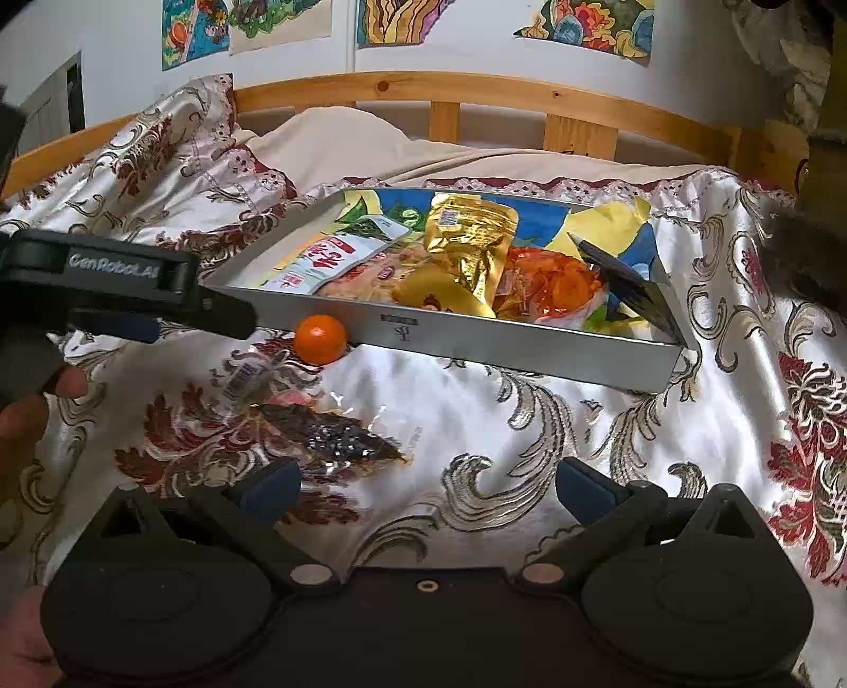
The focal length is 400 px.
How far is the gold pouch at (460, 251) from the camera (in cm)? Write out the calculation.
Actual size ~ 5.7 cm
Endpoints: (423, 242), (505, 262)
Apparent size = sqrt((505 - 423)**2 + (262 - 242)**2) = 84 px
Distance from the camera = focal length * actual size / apparent size = 400 * 5.7 / 84 = 27.1 cm
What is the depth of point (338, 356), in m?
0.243
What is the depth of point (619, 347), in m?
0.197
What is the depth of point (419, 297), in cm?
23.5
